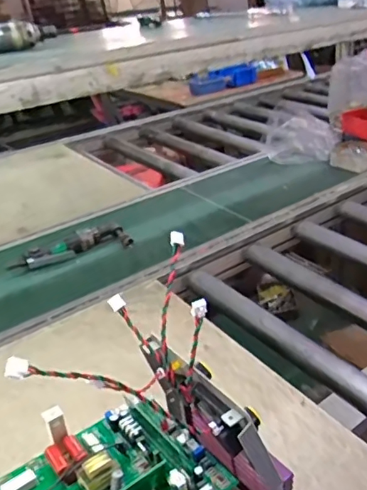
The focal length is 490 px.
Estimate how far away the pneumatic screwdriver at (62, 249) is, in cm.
103.7
